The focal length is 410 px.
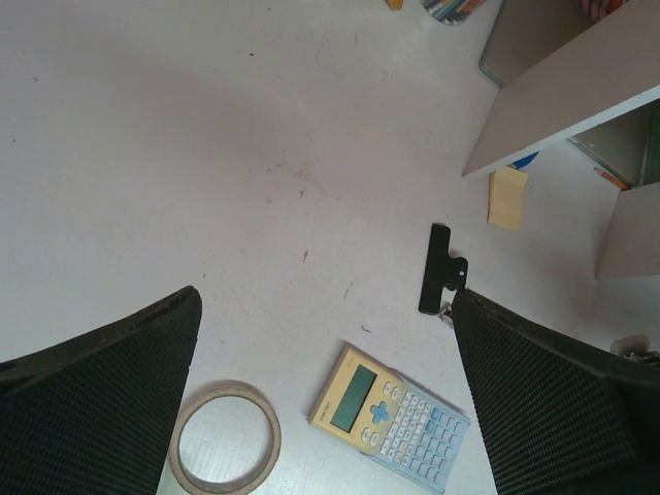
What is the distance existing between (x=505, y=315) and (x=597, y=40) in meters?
0.411

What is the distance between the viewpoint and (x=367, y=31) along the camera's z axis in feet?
1.528

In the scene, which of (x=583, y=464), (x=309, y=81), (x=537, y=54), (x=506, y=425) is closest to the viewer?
(x=583, y=464)

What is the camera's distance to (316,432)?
0.377 meters

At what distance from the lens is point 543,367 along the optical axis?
0.285ft

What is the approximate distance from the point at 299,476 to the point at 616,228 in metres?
0.523

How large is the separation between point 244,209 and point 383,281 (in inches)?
6.26

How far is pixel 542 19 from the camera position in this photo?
22.27 inches

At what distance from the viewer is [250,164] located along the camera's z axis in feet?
1.287

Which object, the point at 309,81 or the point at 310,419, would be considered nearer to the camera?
the point at 310,419

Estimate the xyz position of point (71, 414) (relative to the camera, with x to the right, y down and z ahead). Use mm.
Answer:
(-49, 32, 77)

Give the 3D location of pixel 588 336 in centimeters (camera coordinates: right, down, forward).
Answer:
(33.6, 11.7, 52.2)

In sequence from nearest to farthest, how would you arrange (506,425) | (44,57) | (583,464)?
(583,464), (506,425), (44,57)

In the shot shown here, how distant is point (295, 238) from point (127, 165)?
16.3 cm

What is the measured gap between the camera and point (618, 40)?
1.173 ft

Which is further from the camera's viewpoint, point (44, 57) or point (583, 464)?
point (44, 57)

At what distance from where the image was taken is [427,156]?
47.0cm

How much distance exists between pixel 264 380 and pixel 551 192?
437 millimetres

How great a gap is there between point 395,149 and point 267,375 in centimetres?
27.6

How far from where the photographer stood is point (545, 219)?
0.524 meters

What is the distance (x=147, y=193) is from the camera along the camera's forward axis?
13.98 inches

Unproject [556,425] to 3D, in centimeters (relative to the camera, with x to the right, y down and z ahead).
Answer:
(4.7, 3.7, 8.3)

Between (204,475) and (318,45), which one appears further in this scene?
(318,45)
